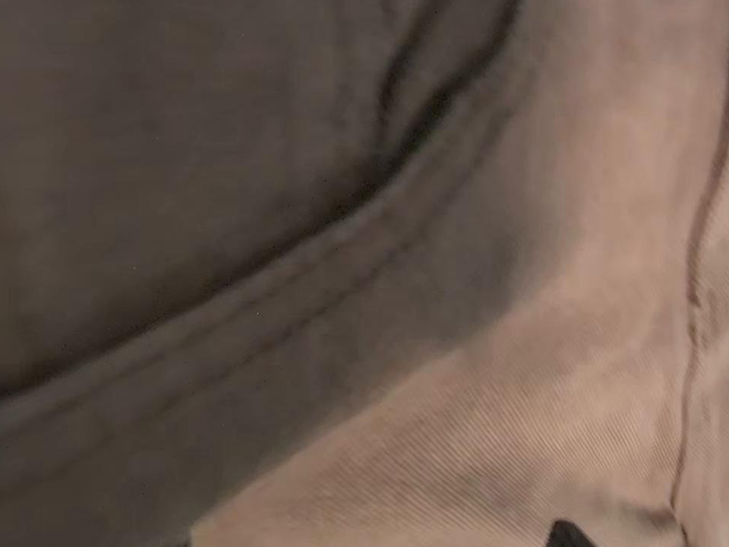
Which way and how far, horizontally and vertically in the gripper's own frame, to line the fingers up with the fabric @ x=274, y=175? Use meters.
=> left 0.015 m, up 0.058 m
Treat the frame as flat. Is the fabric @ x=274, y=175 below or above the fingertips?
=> above
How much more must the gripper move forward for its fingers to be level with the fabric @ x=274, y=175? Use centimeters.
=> 2.3 cm
